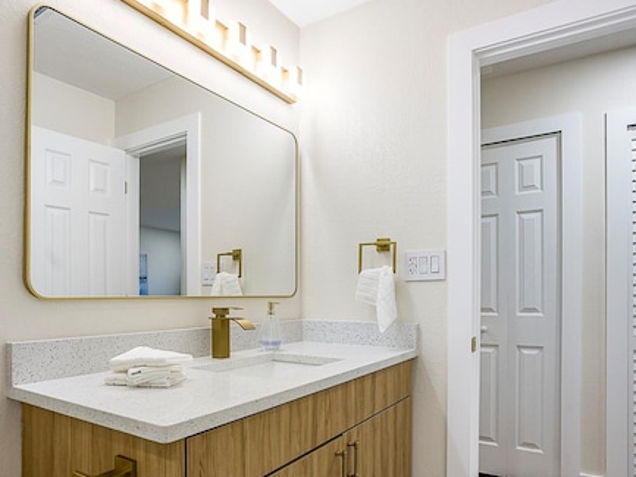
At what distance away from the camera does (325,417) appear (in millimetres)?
1531

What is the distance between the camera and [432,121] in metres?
2.15

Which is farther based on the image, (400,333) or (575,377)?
(575,377)

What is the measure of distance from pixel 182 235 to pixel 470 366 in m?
1.15

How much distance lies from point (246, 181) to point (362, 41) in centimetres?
81

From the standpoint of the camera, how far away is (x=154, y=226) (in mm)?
1733

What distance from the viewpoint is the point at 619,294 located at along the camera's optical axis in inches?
104

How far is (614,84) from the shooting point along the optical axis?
272 cm

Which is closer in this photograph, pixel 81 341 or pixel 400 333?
pixel 81 341

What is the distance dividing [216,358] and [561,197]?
77.1 inches

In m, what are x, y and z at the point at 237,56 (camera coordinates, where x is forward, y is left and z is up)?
(2.10, 0.32, 0.71)

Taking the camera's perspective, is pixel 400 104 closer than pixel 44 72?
No

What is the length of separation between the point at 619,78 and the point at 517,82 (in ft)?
1.58

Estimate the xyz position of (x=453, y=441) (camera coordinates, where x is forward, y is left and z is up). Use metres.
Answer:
(2.06, -0.50, -0.75)

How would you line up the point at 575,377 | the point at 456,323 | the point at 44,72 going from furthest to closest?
the point at 575,377 > the point at 456,323 > the point at 44,72

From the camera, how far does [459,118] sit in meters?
2.08

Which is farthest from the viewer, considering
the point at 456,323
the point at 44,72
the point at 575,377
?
the point at 575,377

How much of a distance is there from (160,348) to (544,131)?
2226 millimetres

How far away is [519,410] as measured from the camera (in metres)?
2.93

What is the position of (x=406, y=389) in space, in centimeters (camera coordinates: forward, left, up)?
(209, -33, -57)

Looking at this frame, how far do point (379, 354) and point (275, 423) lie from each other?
755mm

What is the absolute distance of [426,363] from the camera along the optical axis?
213cm

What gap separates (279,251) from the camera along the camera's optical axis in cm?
231
